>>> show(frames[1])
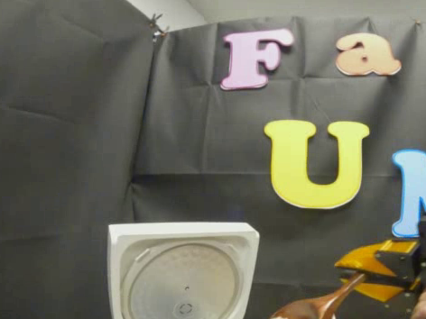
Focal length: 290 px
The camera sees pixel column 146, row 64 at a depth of 126.0 centimeters.
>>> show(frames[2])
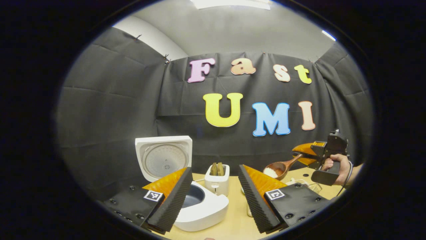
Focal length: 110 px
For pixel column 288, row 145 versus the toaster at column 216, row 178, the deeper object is pixel column 288, row 145.
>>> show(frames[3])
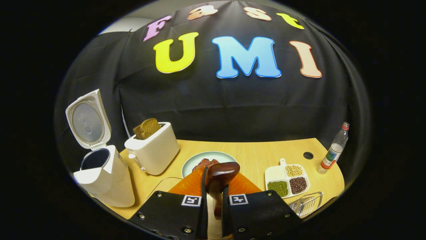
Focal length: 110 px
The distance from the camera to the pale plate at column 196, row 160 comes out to 40.9 centimeters.
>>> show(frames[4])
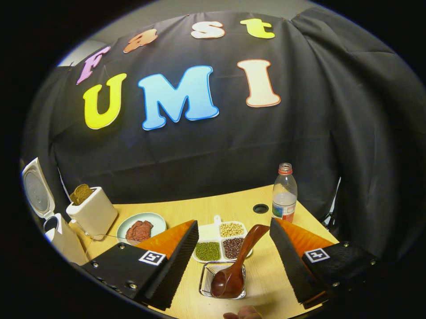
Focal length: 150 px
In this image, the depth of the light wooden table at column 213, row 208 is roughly 50.0 centimeters.
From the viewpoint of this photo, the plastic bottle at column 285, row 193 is 26.9 centimeters away.
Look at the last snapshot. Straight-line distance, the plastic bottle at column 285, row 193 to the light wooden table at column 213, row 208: 30.2 centimeters.
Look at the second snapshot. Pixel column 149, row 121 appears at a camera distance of 93.4 centimeters.
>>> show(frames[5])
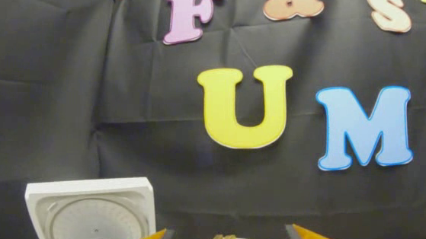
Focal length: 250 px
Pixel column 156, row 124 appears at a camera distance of 97.9 centimeters.
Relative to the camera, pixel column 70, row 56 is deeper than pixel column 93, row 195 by 56.0 centimeters.
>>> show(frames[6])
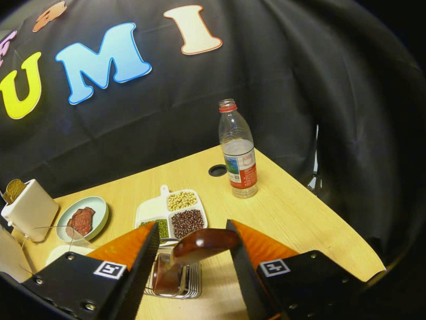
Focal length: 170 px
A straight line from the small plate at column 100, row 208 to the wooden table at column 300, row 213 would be 51.1 centimeters long.
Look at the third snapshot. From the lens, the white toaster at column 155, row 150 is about 31.8 centimeters away.
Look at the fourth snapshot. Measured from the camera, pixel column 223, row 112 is 58.3 centimeters away.
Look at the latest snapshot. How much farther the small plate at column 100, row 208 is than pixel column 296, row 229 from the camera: 15.2 centimeters.
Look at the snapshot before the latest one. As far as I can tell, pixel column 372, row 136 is 69.0 centimeters from the camera.
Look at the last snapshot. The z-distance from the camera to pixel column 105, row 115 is 50.0 centimeters.
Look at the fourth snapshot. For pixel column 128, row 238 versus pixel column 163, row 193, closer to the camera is pixel column 128, row 238.
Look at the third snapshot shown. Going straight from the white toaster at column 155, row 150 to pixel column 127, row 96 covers 65.3 centimeters.
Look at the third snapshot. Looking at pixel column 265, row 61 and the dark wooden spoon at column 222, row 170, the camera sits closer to the dark wooden spoon at column 222, row 170.
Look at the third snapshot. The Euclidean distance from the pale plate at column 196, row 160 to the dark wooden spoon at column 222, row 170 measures 37.2 centimeters.
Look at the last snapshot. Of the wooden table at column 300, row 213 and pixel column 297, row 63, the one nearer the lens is the wooden table at column 300, row 213.
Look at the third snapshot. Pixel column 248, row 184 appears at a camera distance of 7.9 centimeters.
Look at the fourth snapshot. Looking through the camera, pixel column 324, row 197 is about 52.7 centimeters away.
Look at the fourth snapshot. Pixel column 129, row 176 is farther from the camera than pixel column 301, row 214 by 28.9 centimeters.
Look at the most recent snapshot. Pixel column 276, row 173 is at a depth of 38.5 centimeters.
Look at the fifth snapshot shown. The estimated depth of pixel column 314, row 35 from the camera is 81.8 centimeters.
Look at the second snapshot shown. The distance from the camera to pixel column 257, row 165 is 81.6 centimeters.
